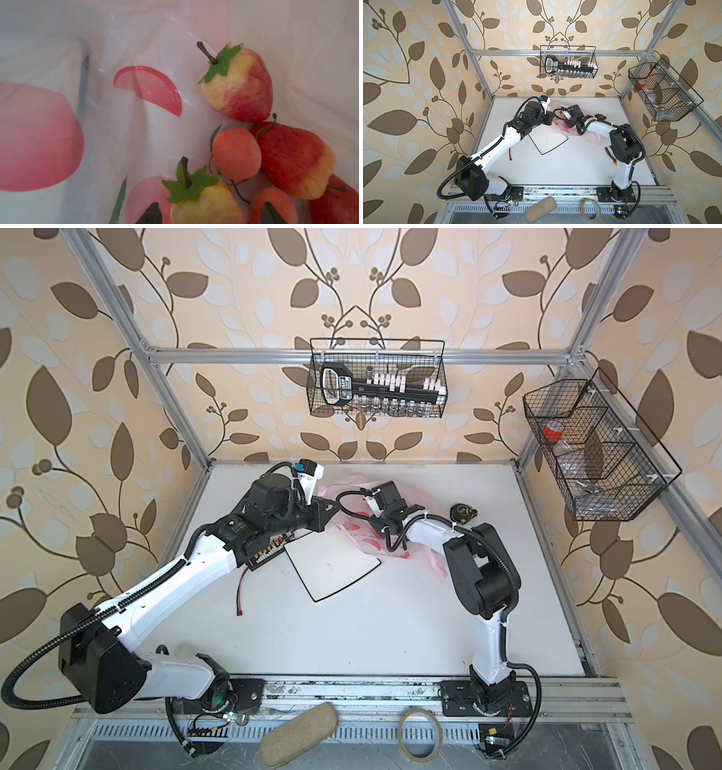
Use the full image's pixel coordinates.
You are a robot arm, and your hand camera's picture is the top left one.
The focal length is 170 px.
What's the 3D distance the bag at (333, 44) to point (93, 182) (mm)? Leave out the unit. 310
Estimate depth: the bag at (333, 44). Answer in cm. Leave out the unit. 20.4
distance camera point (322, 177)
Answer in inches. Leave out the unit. 4.6
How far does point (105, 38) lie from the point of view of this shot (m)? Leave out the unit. 0.161
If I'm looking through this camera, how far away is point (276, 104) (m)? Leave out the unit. 0.173
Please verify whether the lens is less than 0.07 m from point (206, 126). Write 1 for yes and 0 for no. 0
